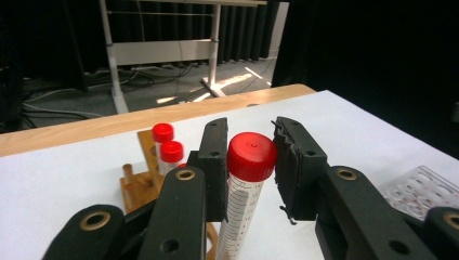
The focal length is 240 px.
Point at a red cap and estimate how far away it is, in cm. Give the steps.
Position in the image: (252, 152)
Edge pixels: (252, 132), (252, 181)
Span in pixels = 181 - 132 = 49 px
Physical span ≈ 1.9 cm
Distance = focal length × physical span / span in pixels = 240 × 1.9 / 49 = 9.3 cm
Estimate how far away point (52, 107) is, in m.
1.53
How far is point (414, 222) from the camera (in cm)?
6.3
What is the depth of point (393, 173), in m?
0.42
